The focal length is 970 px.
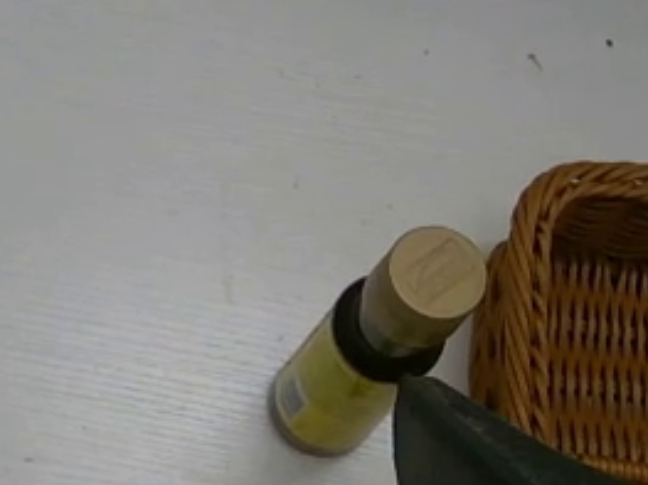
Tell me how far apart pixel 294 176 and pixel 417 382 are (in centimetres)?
30.9

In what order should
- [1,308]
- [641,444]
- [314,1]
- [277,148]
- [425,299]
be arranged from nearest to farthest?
[425,299]
[1,308]
[641,444]
[277,148]
[314,1]

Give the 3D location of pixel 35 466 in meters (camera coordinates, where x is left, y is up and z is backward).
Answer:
(0.114, -0.089, -0.370)

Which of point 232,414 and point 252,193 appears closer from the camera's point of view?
point 232,414

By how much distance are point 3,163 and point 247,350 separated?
0.452 feet

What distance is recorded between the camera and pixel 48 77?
44.3 cm

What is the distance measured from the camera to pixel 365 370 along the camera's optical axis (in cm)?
30.5

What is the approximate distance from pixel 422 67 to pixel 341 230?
0.324 feet

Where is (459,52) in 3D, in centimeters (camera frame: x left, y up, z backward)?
(-6.4, 9.2, -49.4)

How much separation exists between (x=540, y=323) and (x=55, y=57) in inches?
9.73

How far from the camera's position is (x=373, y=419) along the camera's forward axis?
0.349m

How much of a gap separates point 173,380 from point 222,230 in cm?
7.3

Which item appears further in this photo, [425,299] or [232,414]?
[232,414]

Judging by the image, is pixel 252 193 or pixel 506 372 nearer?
pixel 506 372

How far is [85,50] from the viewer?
17.81 inches

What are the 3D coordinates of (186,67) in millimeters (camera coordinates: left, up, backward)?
(66, 83, -460)

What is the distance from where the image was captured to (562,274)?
1.463 ft

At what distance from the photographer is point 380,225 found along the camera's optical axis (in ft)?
1.465

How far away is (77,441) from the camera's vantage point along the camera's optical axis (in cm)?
37.8

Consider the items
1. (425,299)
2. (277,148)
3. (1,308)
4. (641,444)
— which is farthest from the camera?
(277,148)

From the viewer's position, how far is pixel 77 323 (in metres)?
0.397

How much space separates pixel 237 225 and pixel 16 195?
99mm

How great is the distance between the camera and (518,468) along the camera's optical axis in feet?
0.348
